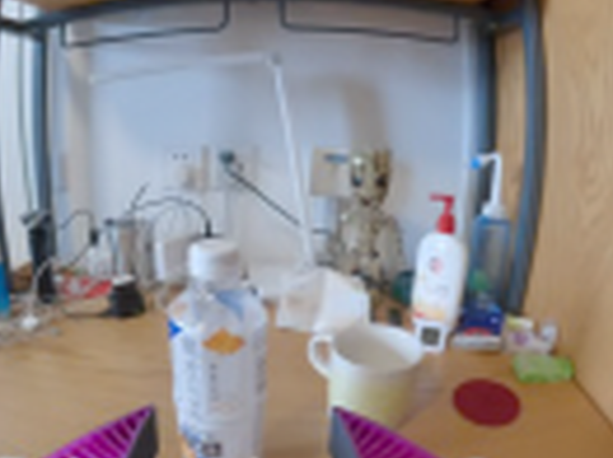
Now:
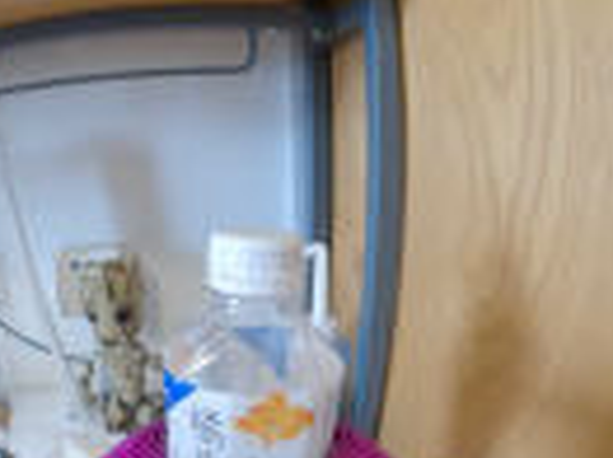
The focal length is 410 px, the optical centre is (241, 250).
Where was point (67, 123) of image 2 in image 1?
[319, 60]
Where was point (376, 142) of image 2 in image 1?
[532, 93]
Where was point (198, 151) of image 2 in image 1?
[410, 92]
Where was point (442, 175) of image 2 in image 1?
[567, 113]
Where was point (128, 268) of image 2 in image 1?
[385, 152]
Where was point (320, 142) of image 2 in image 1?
[490, 95]
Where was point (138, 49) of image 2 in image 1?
[369, 16]
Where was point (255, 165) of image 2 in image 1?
[446, 107]
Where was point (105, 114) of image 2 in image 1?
[347, 58]
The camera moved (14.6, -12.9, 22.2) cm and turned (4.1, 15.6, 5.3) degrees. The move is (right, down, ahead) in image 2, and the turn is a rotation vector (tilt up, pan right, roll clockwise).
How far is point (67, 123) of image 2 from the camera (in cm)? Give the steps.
Match in image 1: (319, 60)
Lens distortion: too large to triangulate
Estimated depth ≈ 47.2 cm
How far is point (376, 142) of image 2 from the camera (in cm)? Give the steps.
Match in image 1: (532, 93)
Lens distortion: too large to triangulate
Estimated depth ≈ 32.8 cm
